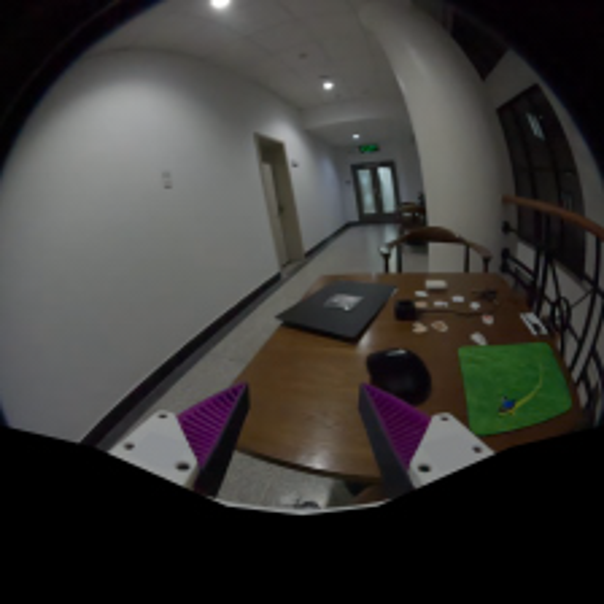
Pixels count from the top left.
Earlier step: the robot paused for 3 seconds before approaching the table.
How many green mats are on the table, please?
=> One green mat.
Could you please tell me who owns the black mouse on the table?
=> I'm sorry, but I can't tell from the photo who owns the mouse.
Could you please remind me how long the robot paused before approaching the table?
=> The robot paused for 3 seconds.
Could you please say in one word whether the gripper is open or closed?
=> Open
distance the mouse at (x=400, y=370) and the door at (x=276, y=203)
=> Looks like 3.79 meters.
